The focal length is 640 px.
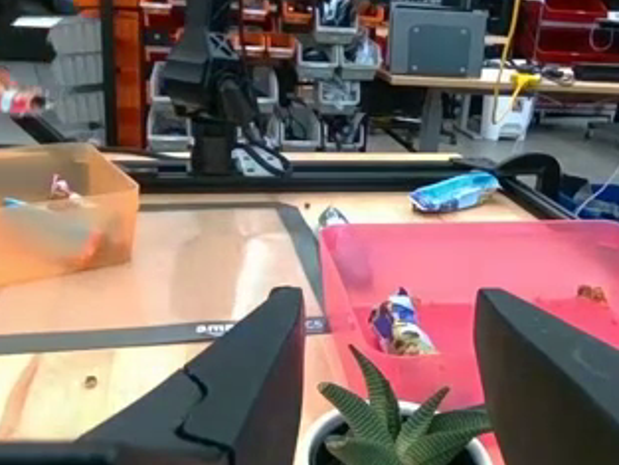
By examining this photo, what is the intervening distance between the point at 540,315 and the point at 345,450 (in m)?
0.163

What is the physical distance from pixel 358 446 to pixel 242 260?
363 mm

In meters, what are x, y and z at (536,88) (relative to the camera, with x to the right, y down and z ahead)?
(0.883, -0.560, 2.429)

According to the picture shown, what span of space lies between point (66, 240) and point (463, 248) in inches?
12.68

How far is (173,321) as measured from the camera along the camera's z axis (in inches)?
18.89

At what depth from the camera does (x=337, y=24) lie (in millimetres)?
2258

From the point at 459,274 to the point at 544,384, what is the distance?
0.452m

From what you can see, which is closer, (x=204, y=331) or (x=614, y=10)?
(x=204, y=331)

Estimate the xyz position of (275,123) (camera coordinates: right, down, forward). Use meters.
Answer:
(-0.127, -0.418, 2.442)

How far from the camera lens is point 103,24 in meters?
2.534

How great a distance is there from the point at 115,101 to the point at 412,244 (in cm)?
236.1

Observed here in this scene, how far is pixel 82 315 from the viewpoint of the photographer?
480 mm

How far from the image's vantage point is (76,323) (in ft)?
1.543

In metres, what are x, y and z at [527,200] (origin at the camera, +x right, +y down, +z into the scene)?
(0.258, -0.038, 0.748)

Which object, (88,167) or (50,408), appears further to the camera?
(88,167)

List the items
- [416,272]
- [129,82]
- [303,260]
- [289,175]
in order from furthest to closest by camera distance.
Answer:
1. [129,82]
2. [289,175]
3. [303,260]
4. [416,272]

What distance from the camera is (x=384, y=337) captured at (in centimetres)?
43.5

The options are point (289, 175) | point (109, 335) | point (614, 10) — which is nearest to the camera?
point (109, 335)

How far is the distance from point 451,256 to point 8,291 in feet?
1.149

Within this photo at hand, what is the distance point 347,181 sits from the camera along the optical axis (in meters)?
0.783

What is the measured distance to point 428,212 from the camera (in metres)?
0.723

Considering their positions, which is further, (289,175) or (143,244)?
(289,175)

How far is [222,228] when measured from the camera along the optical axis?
652mm
